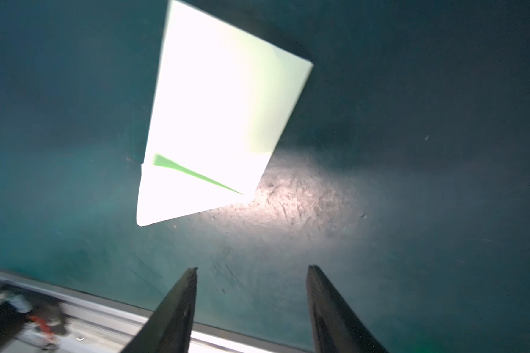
Question: Camera frame question: should the TCP go up or down to point at the paper plane? Return JSON.
Answer: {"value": "up"}

Question: How should I move, left or right, to get my gripper in line with the paper plane? Return JSON.
Answer: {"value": "left"}

Question: The paper plane: how far in front of the fingers, along the direction the hand points (inches)? No need to be exact. Return JSON.
Answer: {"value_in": 4}

